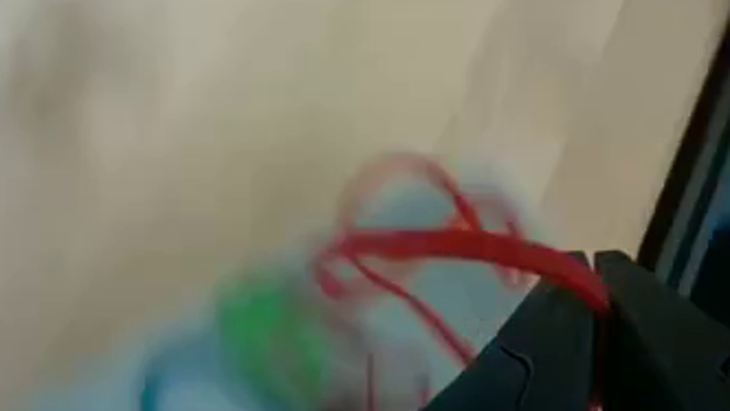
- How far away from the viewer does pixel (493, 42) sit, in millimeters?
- Roughly 264mm.
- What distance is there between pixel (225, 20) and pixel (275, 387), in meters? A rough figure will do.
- Roughly 0.13m.
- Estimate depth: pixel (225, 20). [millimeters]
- Roughly 252mm.
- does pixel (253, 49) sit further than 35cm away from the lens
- No.
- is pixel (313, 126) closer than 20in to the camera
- Yes.
